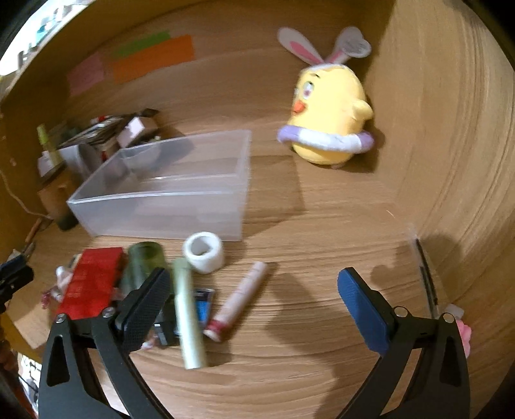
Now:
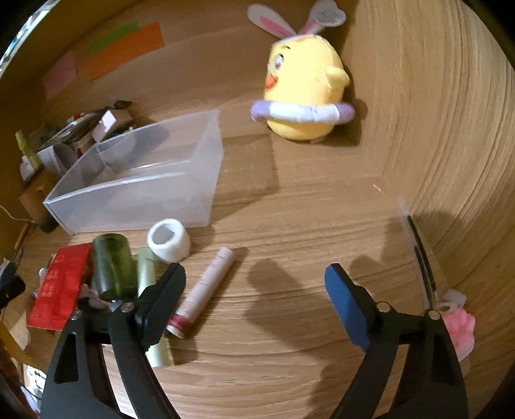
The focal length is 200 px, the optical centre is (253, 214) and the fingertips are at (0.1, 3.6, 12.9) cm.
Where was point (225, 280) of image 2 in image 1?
[259, 291]
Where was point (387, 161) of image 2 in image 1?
[401, 189]
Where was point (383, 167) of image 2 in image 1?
[397, 194]
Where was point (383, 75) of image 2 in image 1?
[402, 109]
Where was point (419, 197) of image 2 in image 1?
[427, 223]
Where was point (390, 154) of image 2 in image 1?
[403, 183]
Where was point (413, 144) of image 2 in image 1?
[425, 176]
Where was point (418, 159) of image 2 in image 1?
[428, 189]
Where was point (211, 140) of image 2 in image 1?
[245, 160]
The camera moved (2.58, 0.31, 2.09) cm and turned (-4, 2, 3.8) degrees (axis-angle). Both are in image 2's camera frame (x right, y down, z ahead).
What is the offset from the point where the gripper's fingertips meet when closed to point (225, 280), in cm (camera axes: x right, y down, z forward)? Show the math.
In image 1: (259, 291)
Lens distortion: small
With the camera's turn undone = (259, 291) rotated by (4, -2, -3.8) degrees = (256, 275)
Parallax in x = 256 − 225 = 31 px
Pixels from centre = 256 − 253 = 3 px
Depth = (focal length × move right − pixels from centre × move ahead) ÷ parallax = (200 × 2.58 − 3 × 2.09) ÷ 31 = (516 − 6.27) ÷ 31 = 509.73 ÷ 31 = 16.4 cm
Right of the camera ≈ -2.4 cm
Down from the camera ≈ 5.8 cm
Offset = (right, down, depth) − fingertips = (-2.4, 5.8, 16.4) − (0.1, 3.6, 12.9) = (-2.5, 2.2, 3.5) cm
Would closing now pinch that exact spot? no
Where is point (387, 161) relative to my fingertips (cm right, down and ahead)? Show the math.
In image 1: (401, 189)
Lens distortion: too large to triangulate
Depth ≈ 21.1 cm
Right of the camera ≈ 17.5 cm
Down from the camera ≈ -6.9 cm
Offset = (right, down, depth) − fingertips = (17.5, -6.9, 21.1) − (0.1, 3.6, 12.9) = (17.4, -10.5, 8.2) cm
Would closing now pinch that exact spot? no
